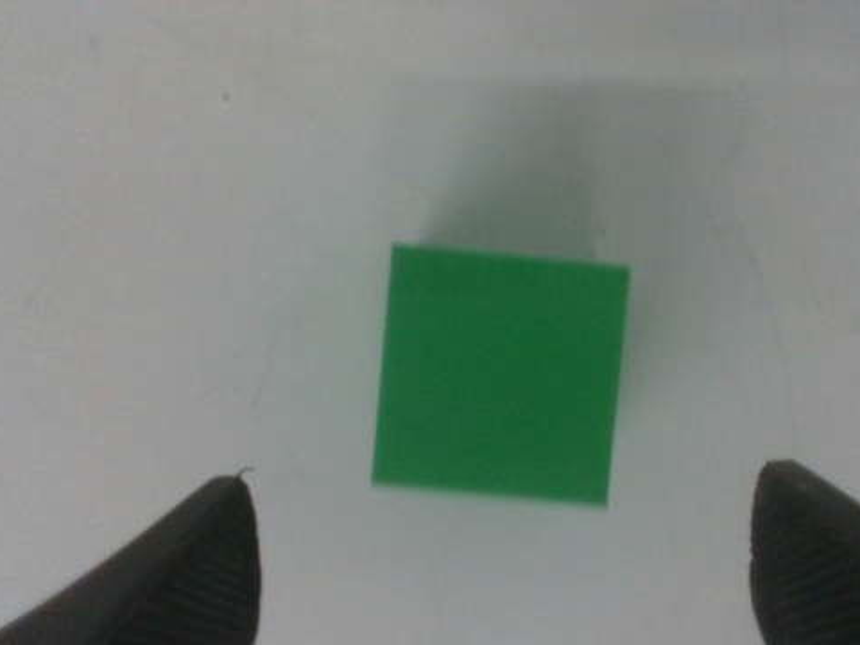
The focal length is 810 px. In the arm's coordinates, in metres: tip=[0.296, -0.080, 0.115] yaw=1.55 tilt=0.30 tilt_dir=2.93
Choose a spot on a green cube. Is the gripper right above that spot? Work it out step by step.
Green cube: pixel (504, 375)
Spot straight below the gripper: (482, 453)
Error right in the picture ≈ 0.005 m
Error up in the picture ≈ 0.016 m
Picture right, in the arm's axes = (cos(yaw), sin(yaw)) = (cos(1.55), sin(1.55)) = (0.021, 1.000)
Picture up, in the arm's axes = (-sin(yaw), cos(yaw)) = (-1.000, 0.021)
Move = error right × picture right + error up × picture up = 0.005 × (0.021, 1.000) + 0.016 × (-1.000, 0.021) = (-0.016, 0.005) m
Target = tip + move = (0.296, -0.080) + (-0.016, 0.005) = (0.280, -0.075) m
Distance to move = √((-0.016)² + 0.005²) = 0.017 m
Lined up (within 0.02 m)? 0.017 < 0.02, so yes
